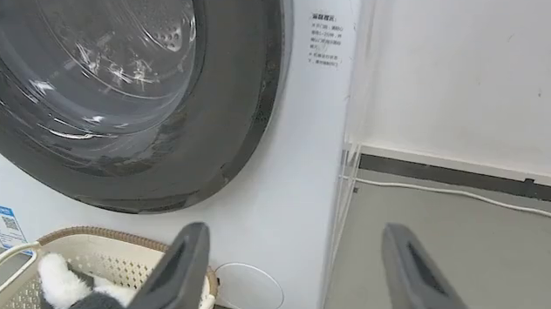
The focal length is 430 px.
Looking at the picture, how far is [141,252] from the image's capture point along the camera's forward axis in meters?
0.637

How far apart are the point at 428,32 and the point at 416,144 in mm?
255

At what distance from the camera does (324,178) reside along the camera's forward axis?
49.1 centimetres

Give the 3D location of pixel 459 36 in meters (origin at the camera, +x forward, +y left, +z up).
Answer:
(0.885, -0.367, 0.236)

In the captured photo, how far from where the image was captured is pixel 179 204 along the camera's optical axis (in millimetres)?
519

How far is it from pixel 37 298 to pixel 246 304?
0.313 metres

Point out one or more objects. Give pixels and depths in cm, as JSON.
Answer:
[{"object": "machine", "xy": [297, 228], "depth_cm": 54.0}]

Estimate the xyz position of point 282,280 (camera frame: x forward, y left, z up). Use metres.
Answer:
(0.599, -0.010, -0.181)

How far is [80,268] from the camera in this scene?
67.0 centimetres

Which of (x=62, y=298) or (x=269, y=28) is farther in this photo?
(x=62, y=298)

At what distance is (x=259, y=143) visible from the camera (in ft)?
1.623

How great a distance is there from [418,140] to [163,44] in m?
0.688

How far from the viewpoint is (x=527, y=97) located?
2.941ft

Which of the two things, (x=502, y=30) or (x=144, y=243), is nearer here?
(x=144, y=243)

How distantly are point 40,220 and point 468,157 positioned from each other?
89.3 cm

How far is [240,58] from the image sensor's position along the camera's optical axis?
41.2 centimetres

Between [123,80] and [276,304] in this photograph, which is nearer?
[123,80]

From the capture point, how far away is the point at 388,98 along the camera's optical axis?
0.990 meters
